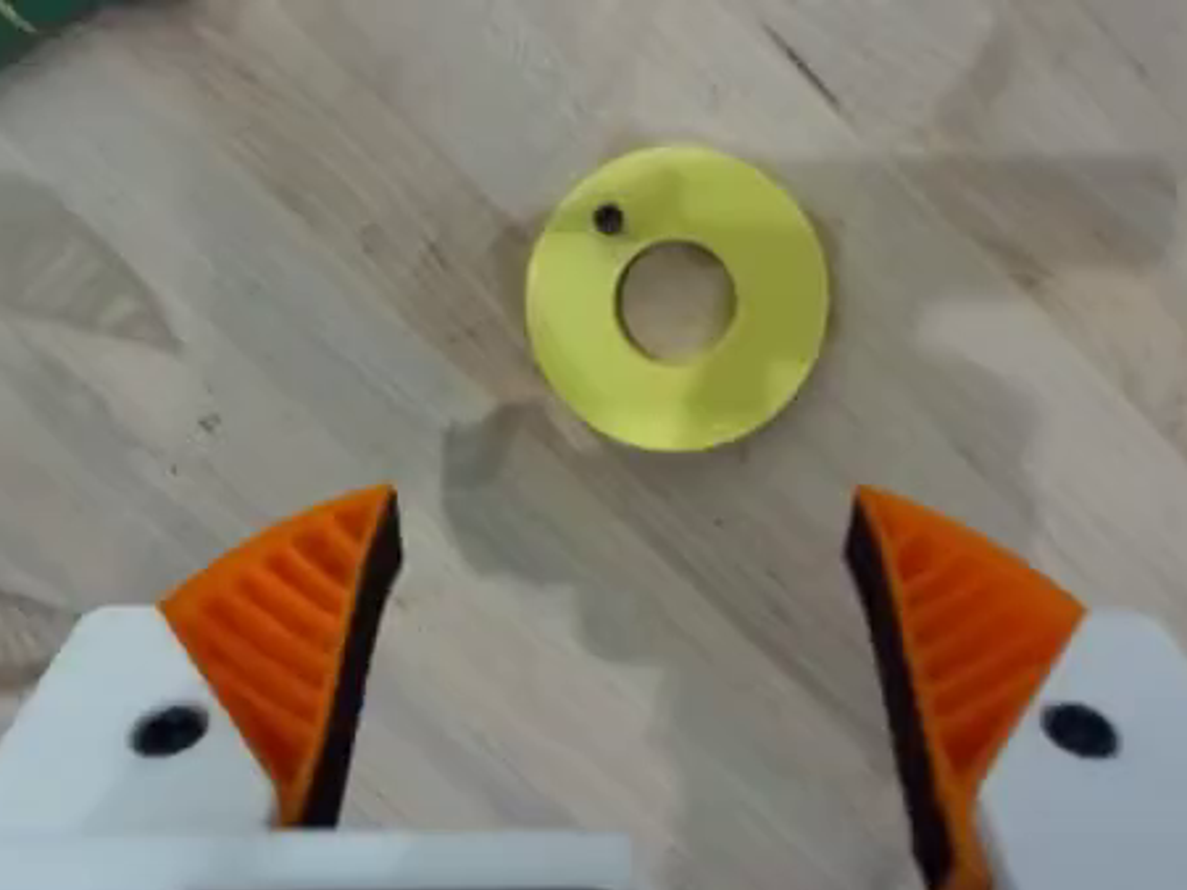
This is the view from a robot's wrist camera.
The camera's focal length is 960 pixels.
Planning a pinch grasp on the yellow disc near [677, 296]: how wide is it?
About 3.5 inches

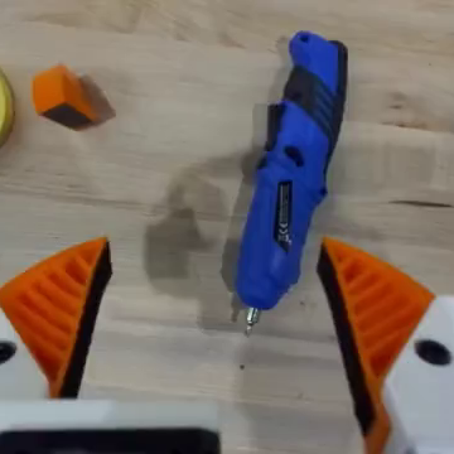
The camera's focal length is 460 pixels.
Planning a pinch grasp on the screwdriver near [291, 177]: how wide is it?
About 2.1 inches

